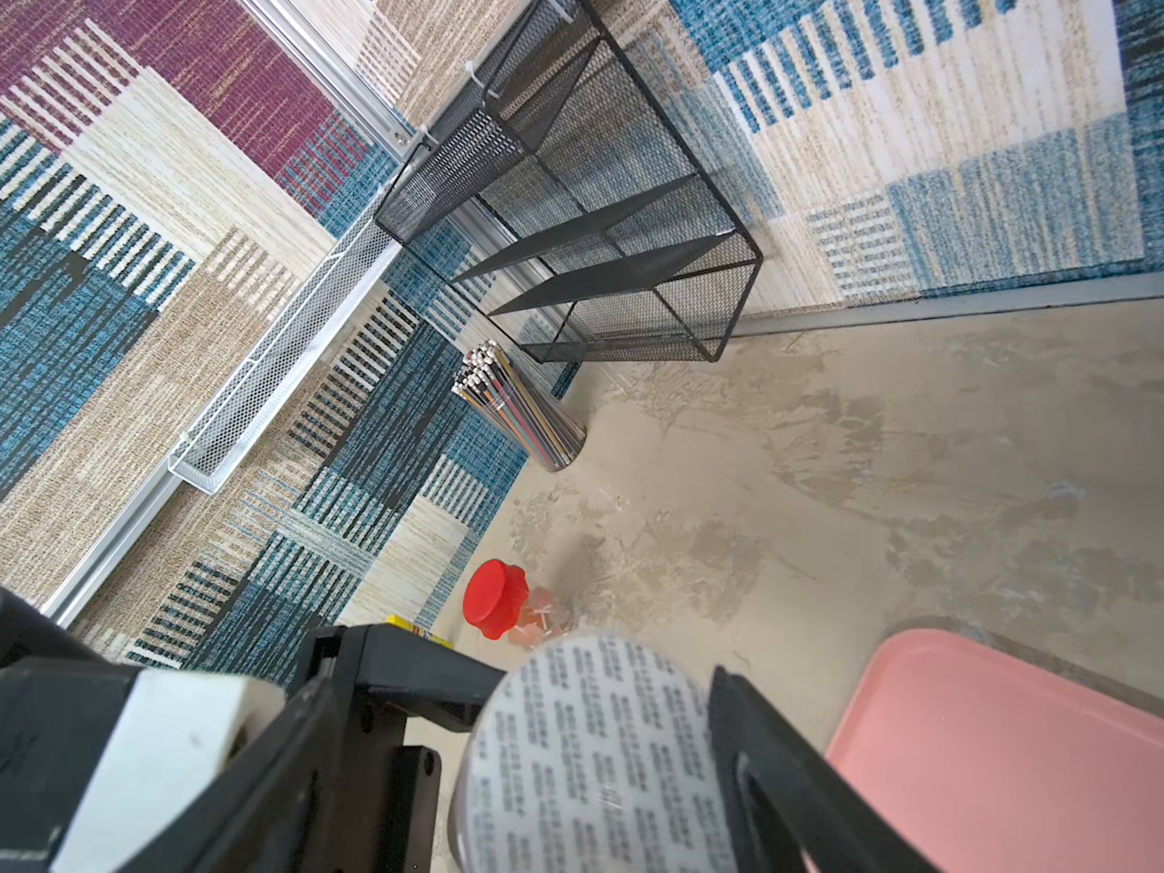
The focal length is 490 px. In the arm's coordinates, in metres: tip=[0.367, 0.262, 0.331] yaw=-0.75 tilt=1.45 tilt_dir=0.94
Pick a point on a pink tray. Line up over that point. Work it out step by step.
Pink tray: pixel (1016, 771)
Going straight down, the gripper lands at: (529, 711)
Offset right in the picture ≈ 0.060 m
Offset up in the picture ≈ 0.064 m, after correcting for the viewing angle (in raw pixels, the point is below the landing spot)
Picture right, in the arm's axes = (cos(yaw), sin(yaw)) = (cos(-0.75), sin(-0.75)) = (0.732, -0.682)
Picture up, in the arm's axes = (-sin(yaw), cos(yaw)) = (0.682, 0.732)
Move = offset right × picture right + offset up × picture up = 0.060 × (0.732, -0.682) + 0.064 × (0.682, 0.732) = (0.088, 0.006) m
Target = tip + move = (0.367, 0.262) + (0.088, 0.006) = (0.455, 0.268) m
Distance to move = √(0.088² + 0.006²) = 0.088 m
Lined up already (within 0.02 m)? 0.088 ≥ 0.02, so no
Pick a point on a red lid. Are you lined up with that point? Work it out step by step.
Red lid: pixel (497, 589)
Going straight down, the gripper lands at: (529, 711)
Offset right in the picture ≈ -0.231 m
Offset up in the picture ≈ 0.257 m
Picture right, in the arm's axes = (cos(yaw), sin(yaw)) = (cos(-0.75), sin(-0.75)) = (0.732, -0.682)
Picture up, in the arm's axes = (-sin(yaw), cos(yaw)) = (0.682, 0.732)
Move = offset right × picture right + offset up × picture up = -0.231 × (0.732, -0.682) + 0.257 × (0.682, 0.732) = (0.006, 0.346) m
Target = tip + move = (0.367, 0.262) + (0.006, 0.346) = (0.373, 0.608) m
Distance to move = √(0.006² + 0.346²) = 0.346 m
Lined up (within 0.02 m)? 0.346 ≥ 0.02, so no
